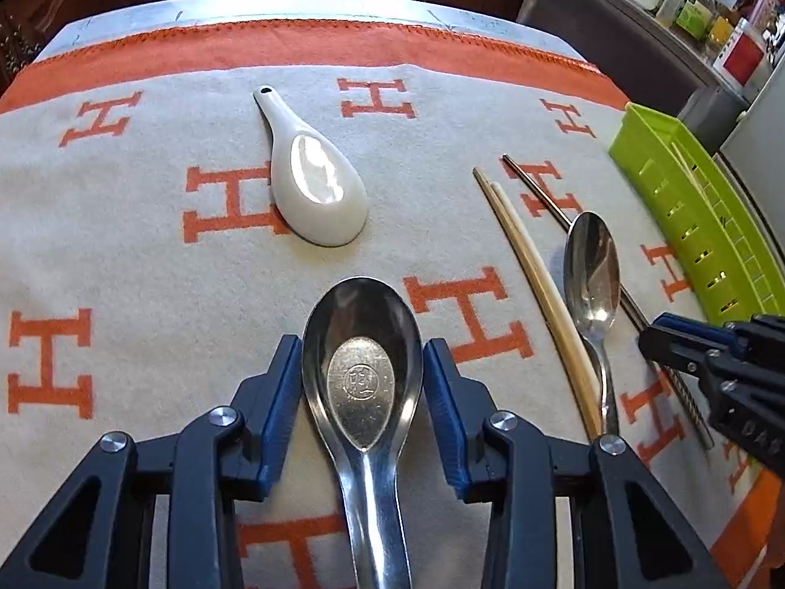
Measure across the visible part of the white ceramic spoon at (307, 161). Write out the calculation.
True size ≈ 3.4 cm
Edges: (271, 189), (332, 143)
Size in the image = √((332 - 271)² + (189 - 143)²) = 76 px
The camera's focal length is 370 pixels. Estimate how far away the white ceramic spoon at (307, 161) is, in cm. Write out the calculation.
Distance from the camera = focal length × true size / size in the image = 370 × 3.4 / 76 = 16.6 cm
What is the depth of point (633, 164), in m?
0.229
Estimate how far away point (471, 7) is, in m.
0.842
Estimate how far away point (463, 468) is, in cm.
6.9
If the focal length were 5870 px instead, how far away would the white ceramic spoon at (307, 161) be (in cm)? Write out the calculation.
Distance from the camera = focal length × true size / size in the image = 5870 × 3.4 / 76 = 262.6 cm
